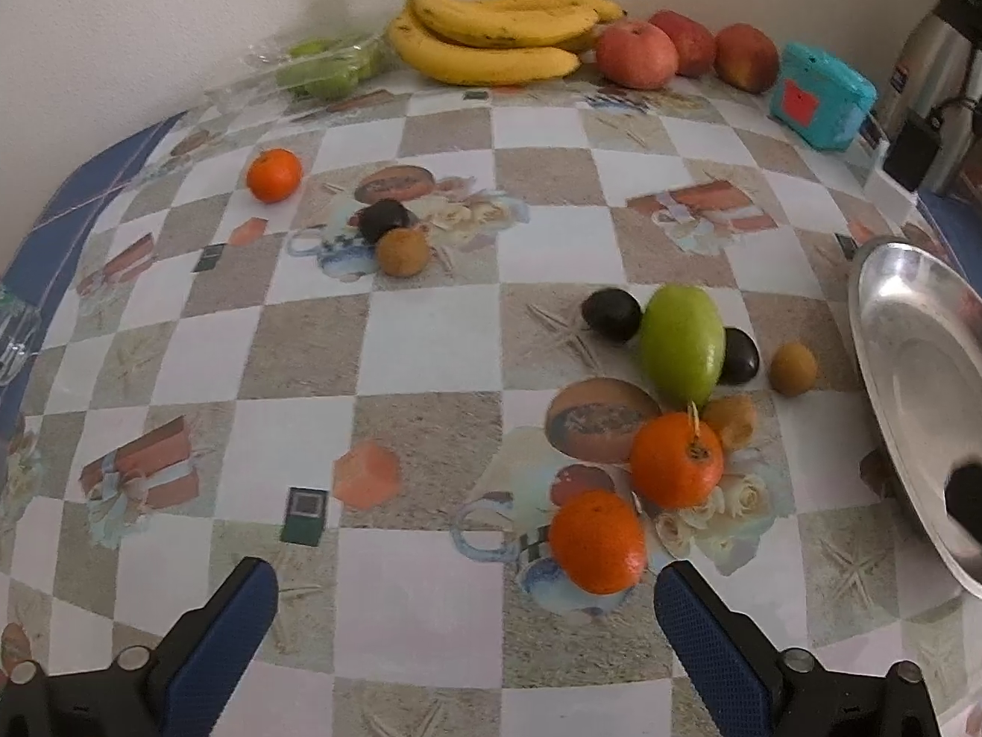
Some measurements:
From the camera's spot, on which side of the small orange located at (274, 175) should I tell someone to look for the green mango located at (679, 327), right or left?

right

Counting objects from the left edge of the photo, would the small orange located at (274, 175) be counted before the dark fruit located at (609, 310)?

yes

Poking the green mango so it moves away from the image's vertical centre line: left or right side?

left

In a depth map coloured red for near and blue for far, would the small orange located at (274, 175) be redder than the green mango?

no

